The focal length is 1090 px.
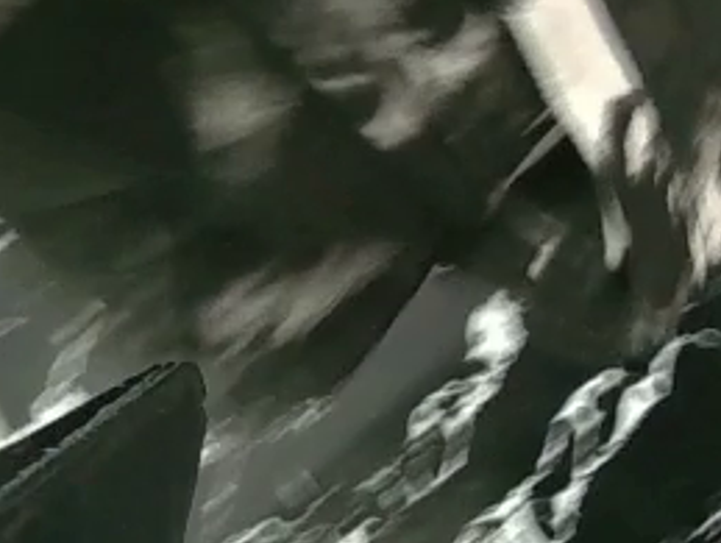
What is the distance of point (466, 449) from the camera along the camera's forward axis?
0.399 meters

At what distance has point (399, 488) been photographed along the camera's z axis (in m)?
0.401

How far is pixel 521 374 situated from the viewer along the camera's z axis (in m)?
0.405

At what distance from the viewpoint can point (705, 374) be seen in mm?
384

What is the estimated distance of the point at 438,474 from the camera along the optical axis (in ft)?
1.306

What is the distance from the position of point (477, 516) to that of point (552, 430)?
0.041 meters

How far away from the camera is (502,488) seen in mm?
388

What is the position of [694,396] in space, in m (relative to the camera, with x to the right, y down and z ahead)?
(0.120, 0.045, 0.381)

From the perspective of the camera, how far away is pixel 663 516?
1.200ft

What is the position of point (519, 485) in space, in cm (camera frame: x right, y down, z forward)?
(5.7, 7.7, 38.7)

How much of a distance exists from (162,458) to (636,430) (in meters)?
0.274

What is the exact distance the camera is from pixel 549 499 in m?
0.381

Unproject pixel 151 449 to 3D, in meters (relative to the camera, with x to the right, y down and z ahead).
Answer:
(-0.025, 0.021, 0.136)

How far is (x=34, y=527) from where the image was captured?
0.105 m
